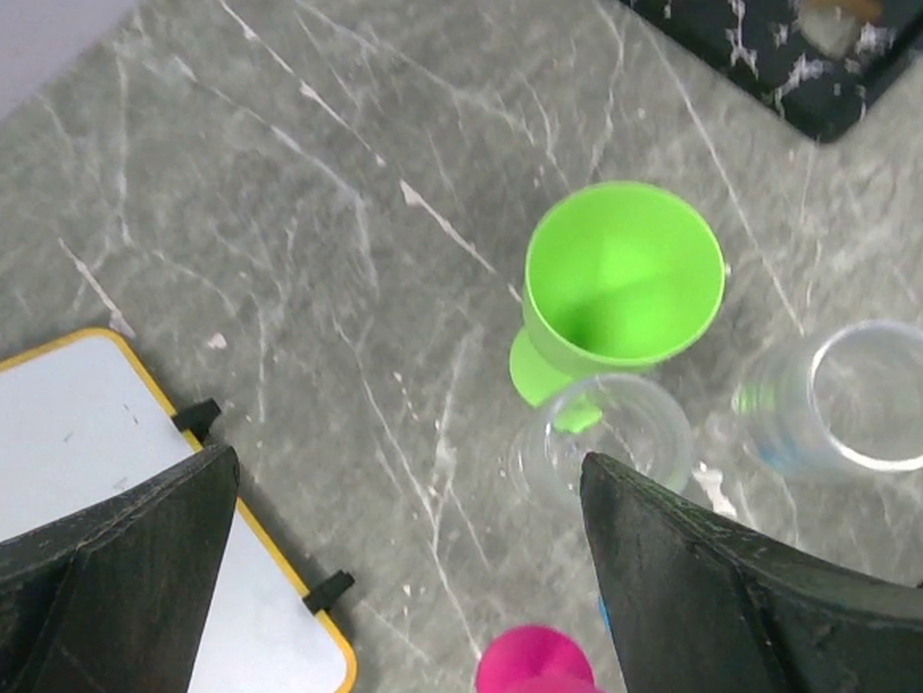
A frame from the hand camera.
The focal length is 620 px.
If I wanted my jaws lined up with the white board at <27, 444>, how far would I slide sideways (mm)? 241mm to the left
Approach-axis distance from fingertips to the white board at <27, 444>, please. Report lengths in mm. 133mm
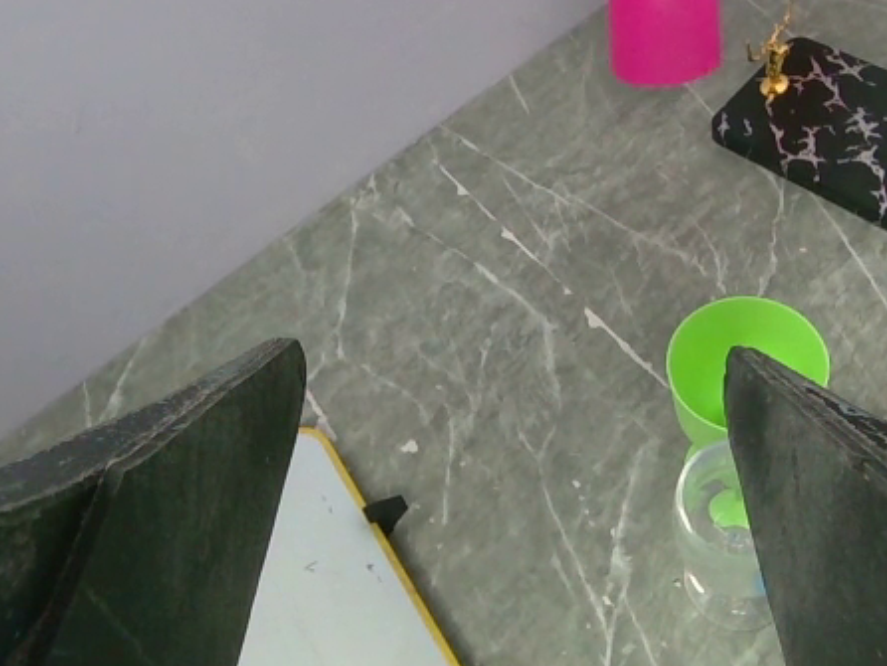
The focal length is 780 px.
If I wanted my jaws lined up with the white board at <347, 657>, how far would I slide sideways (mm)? 109mm to the left
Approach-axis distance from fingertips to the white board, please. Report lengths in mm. 40mm
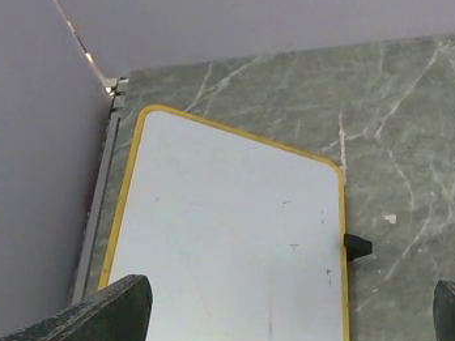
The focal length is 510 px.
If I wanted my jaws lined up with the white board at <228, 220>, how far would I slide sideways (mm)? 63mm to the left
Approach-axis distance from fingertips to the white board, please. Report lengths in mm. 211mm
